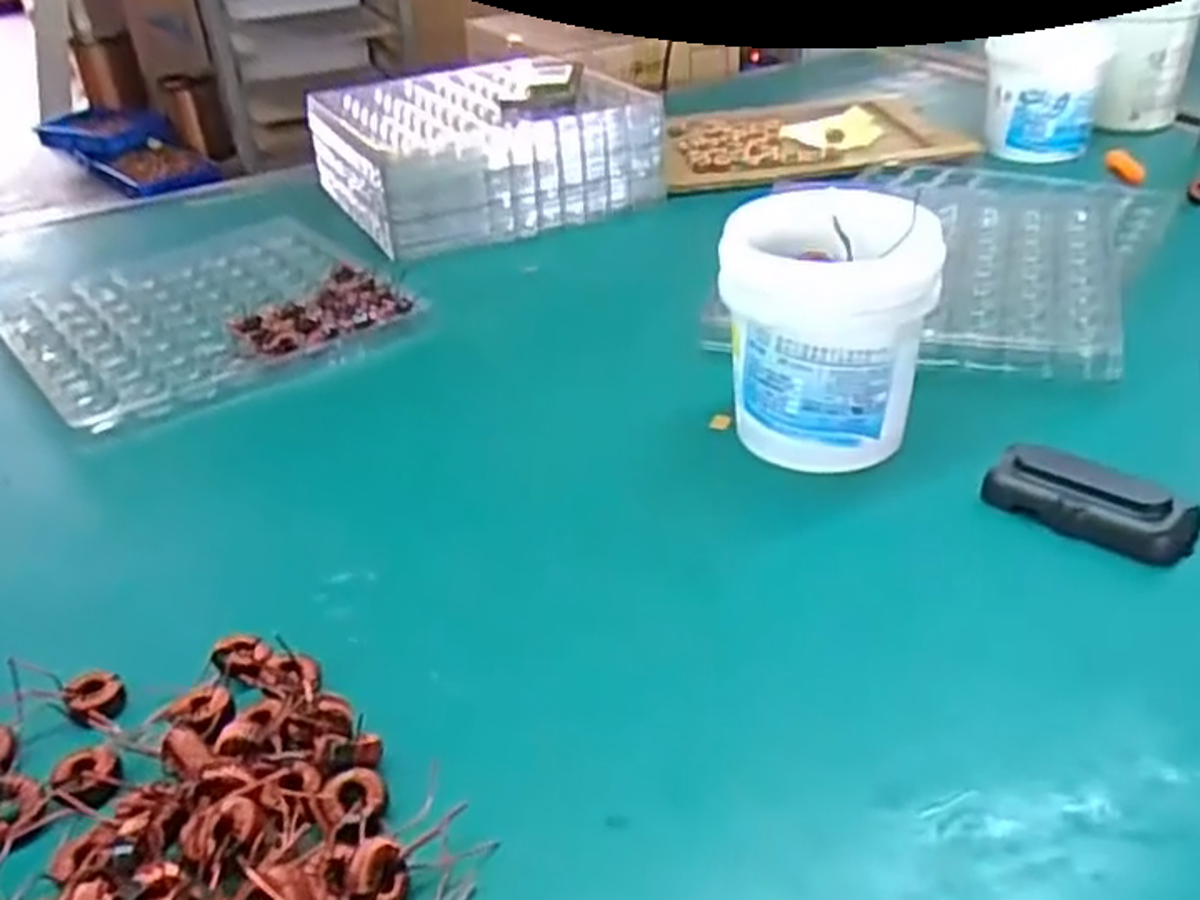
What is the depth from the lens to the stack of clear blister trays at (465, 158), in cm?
108.7
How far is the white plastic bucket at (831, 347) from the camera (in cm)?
65.0
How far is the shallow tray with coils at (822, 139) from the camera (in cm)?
117.4
